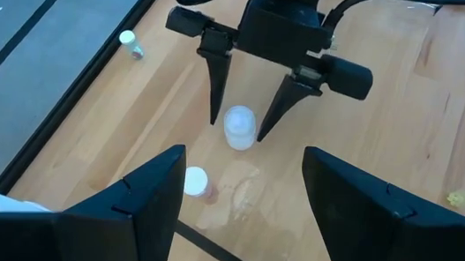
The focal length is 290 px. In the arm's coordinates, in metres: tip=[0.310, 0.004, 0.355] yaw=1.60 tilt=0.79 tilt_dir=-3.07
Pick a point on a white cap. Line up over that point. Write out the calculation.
White cap: pixel (196, 183)
Going straight down, the gripper lands at: (238, 214)
Offset right in the picture ≈ -0.038 m
Offset up in the picture ≈ 0.021 m
Picture right, in the arm's axes = (cos(yaw), sin(yaw)) = (cos(1.60), sin(1.60)) = (-0.029, 1.000)
Picture up, in the arm's axes = (-sin(yaw), cos(yaw)) = (-1.000, -0.029)
Move = offset right · picture right + offset up · picture up = -0.038 · (-0.029, 1.000) + 0.021 · (-1.000, -0.029) = (-0.020, -0.039) m
New position = tip + move = (0.310, 0.004) + (-0.020, -0.039) = (0.290, -0.035) m
Distance to move = √((-0.020)² + (-0.039)²) = 0.044 m
Already lined up (within 0.02 m)? 0.044 ≥ 0.02, so no
